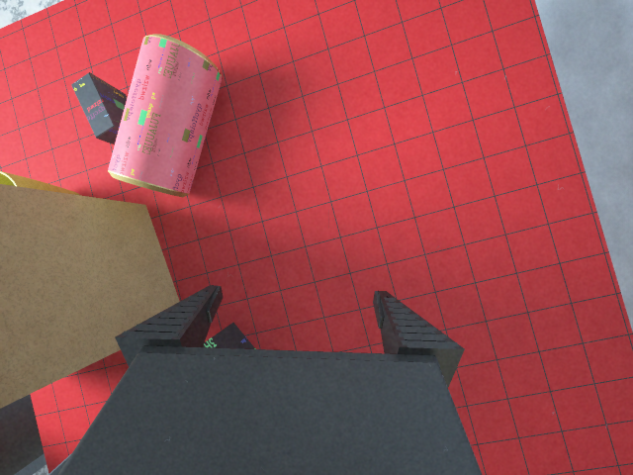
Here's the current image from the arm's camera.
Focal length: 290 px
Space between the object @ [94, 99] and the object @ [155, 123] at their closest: 9 mm
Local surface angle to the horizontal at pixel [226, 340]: 90 deg
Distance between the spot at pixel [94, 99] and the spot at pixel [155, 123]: 86 mm
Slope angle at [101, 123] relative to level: 0 deg
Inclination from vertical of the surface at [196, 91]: 26 deg
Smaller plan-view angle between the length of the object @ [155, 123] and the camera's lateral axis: 73 deg
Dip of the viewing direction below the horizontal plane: 82 deg
